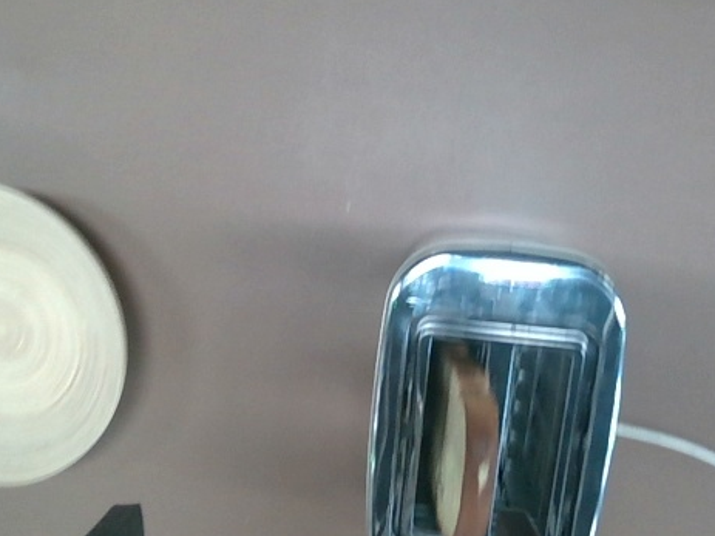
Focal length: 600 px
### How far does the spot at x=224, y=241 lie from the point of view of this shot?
Estimated at 57.9 cm.

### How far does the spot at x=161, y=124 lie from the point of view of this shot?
Estimated at 57.5 cm.

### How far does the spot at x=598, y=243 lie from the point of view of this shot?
Estimated at 53.3 cm.

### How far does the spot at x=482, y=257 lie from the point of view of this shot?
Estimated at 36.9 cm.

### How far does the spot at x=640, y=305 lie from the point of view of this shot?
Estimated at 53.3 cm.

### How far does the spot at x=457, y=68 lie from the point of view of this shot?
Estimated at 53.3 cm.

